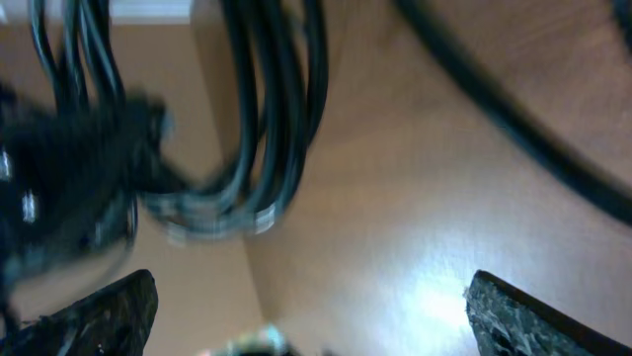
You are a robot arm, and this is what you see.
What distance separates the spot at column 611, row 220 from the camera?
6.2 in
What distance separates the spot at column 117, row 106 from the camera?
5.7 in
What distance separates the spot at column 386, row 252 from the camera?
12.5 in
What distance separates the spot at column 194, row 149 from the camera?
30.7 in
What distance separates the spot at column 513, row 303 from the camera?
3.0 in
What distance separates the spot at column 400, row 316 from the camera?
12.6 in
